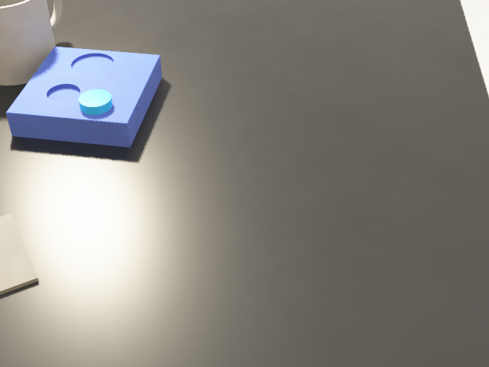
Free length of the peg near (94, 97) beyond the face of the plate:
9 millimetres
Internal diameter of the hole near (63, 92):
33 millimetres
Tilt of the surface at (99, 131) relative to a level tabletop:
90°
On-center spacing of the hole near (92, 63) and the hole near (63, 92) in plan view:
61 millimetres
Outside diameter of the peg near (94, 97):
31 millimetres
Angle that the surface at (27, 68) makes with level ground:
90°
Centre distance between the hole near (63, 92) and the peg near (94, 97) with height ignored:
44 millimetres
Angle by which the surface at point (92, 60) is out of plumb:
90°
